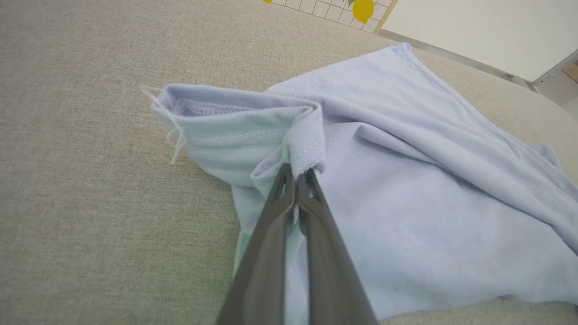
The estimated depth of the surface at (492,132) from the camera is 26.4 cm.
Measured in 3D, the distance from the surface at (257,48) to the surface at (454,119) is 23.7 cm.
As the crow flies, the surface at (359,165) to the surface at (160,275) is 15.4 cm.
As far as I can tell, the surface at (454,119) is 25.1 cm from the camera.
In camera coordinates, the surface at (359,165) has a depth of 17.8 cm.
The distance between the camera and the surface at (257,48) comes out to 23.2 cm.
Measured from the camera, the surface at (160,275) is 12.1 cm away.
The camera is separated from the surface at (156,155) by 14.9 cm.
